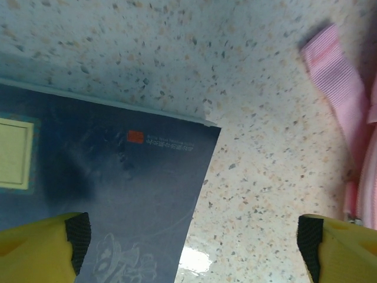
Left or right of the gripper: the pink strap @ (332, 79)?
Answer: right
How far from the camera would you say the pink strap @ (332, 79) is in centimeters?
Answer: 14.0 centimetres
